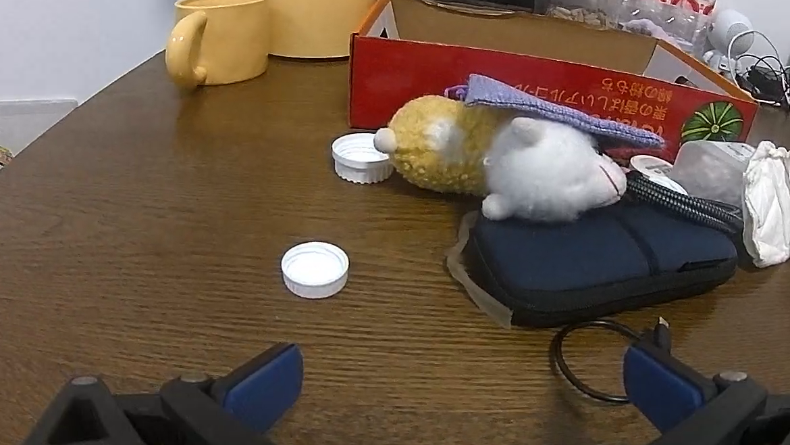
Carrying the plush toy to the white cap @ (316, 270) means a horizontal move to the left in the frame.
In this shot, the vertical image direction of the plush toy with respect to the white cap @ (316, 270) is up.
